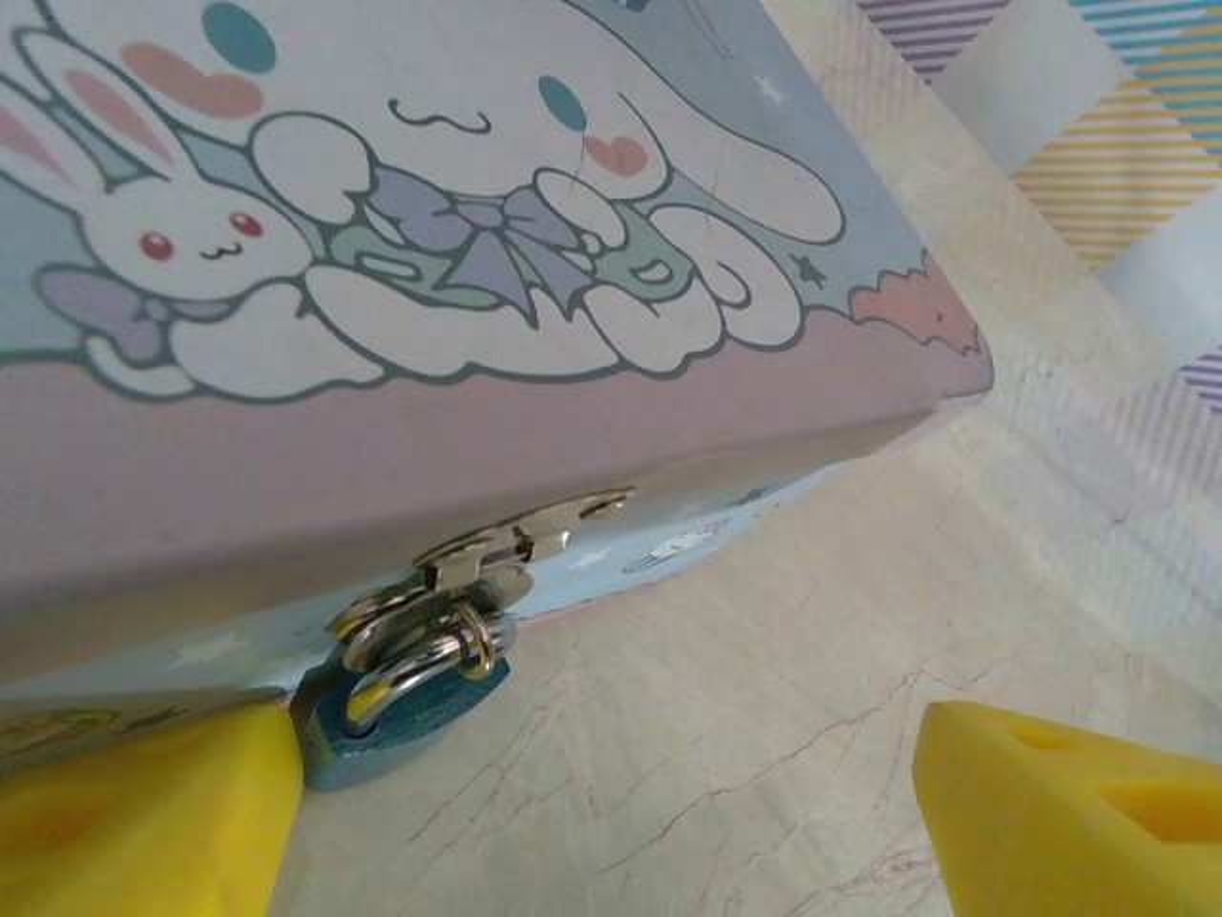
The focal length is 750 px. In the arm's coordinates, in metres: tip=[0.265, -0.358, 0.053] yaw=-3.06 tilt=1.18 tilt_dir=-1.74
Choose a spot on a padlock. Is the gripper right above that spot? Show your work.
Padlock: at (411, 686)
Spot straight below the gripper: (490, 802)
Error right in the picture ≈ -0.027 m
Error up in the picture ≈ 0.001 m
Picture right, in the arm's axes = (cos(yaw), sin(yaw)) = (cos(-3.06), sin(-3.06)) = (-0.997, -0.082)
Picture up, in the arm's axes = (-sin(yaw), cos(yaw)) = (0.082, -0.997)
Move = error right · picture right + error up · picture up = -0.027 · (-0.997, -0.082) + 0.001 · (0.082, -0.997) = (0.027, 0.001) m
Goal = tip + move = (0.265, -0.358) + (0.027, 0.001) = (0.292, -0.357) m
Length of the move = √(0.027² + 0.001²) = 0.027 m
Lined up (within 0.02 m)? 0.027 ≥ 0.02, so no
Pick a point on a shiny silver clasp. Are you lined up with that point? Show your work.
Shiny silver clasp: at (516, 545)
Spot straight below the gripper: (490, 802)
Error right in the picture ≈ -0.025 m (measured in the arm's xy plane; from this camera angle, the point appears right of the landing spot)
Error up in the picture ≈ 0.008 m
Picture right, in the arm's axes = (cos(yaw), sin(yaw)) = (cos(-3.06), sin(-3.06)) = (-0.997, -0.082)
Picture up, in the arm's axes = (-sin(yaw), cos(yaw)) = (0.082, -0.997)
Move = error right · picture right + error up · picture up = -0.025 · (-0.997, -0.082) + 0.008 · (0.082, -0.997) = (0.026, -0.006) m
Goal = tip + move = (0.265, -0.358) + (0.026, -0.006) = (0.291, -0.364) m
Length of the move = √(0.026² + (-0.006)²) = 0.027 m
Lined up (within 0.02 m)? 0.027 ≥ 0.02, so no
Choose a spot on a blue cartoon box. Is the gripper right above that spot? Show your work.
Blue cartoon box: at (573, 287)
Spot straight below the gripper: (490, 802)
Error right in the picture ≈ -0.029 m (measured in the arm's xy plane; from this camera angle, the point appears right of the landing spot)
Error up in the picture ≈ 0.025 m
Picture right, in the arm's axes = (cos(yaw), sin(yaw)) = (cos(-3.06), sin(-3.06)) = (-0.997, -0.082)
Picture up, in the arm's axes = (-sin(yaw), cos(yaw)) = (0.082, -0.997)
Move = error right · picture right + error up · picture up = -0.029 · (-0.997, -0.082) + 0.025 · (0.082, -0.997) = (0.031, -0.023) m
Goal = tip + move = (0.265, -0.358) + (0.031, -0.023) = (0.296, -0.381) m
Length of the move = √(0.031² + (-0.023)²) = 0.039 m
Lined up (within 0.02 m)? 0.039 ≥ 0.02, so no
